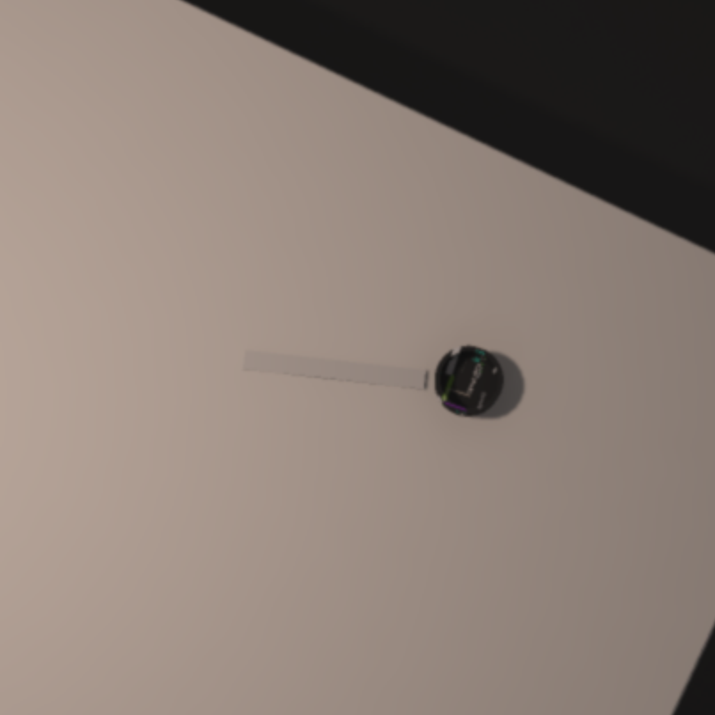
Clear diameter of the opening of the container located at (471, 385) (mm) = 43
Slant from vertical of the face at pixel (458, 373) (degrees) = 90
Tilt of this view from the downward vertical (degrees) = 11
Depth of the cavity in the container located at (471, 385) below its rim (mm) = 17
